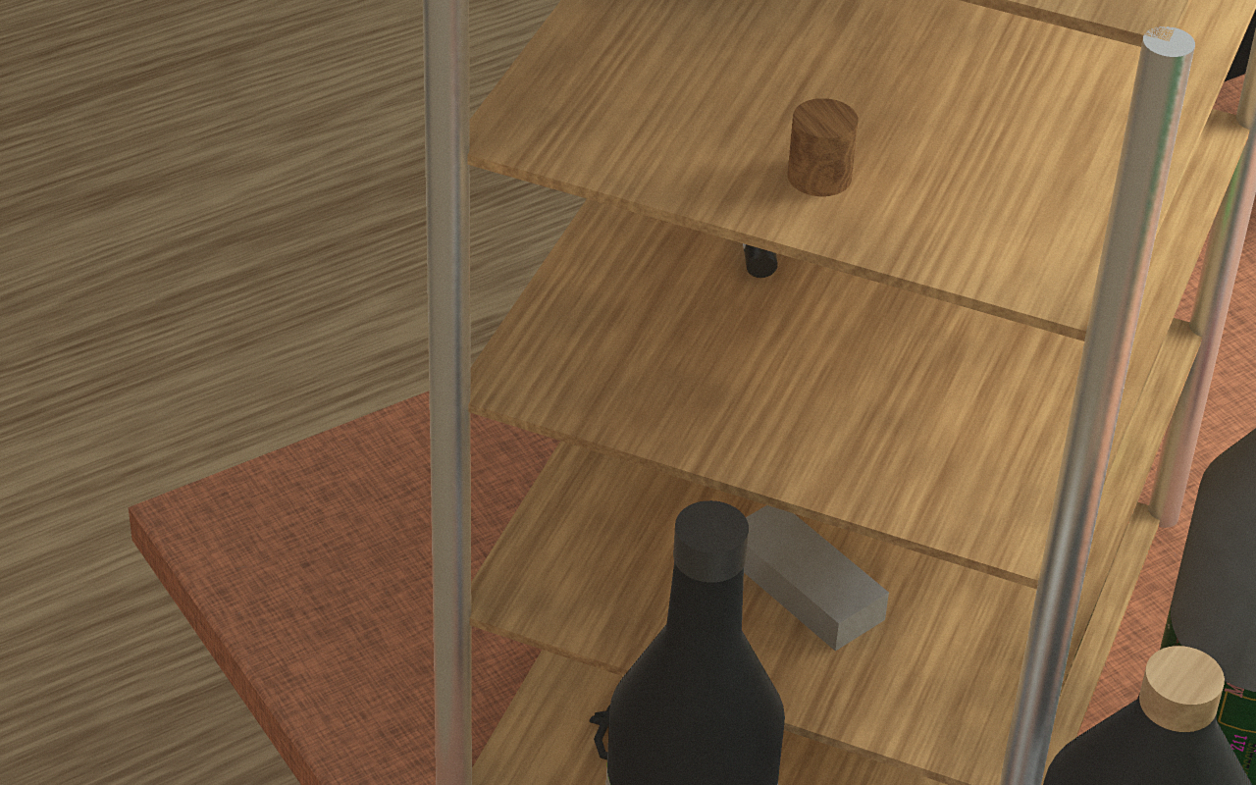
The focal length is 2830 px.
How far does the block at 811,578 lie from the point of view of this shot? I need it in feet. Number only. 4.3
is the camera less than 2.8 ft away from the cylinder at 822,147 no
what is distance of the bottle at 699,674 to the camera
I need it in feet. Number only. 3.9
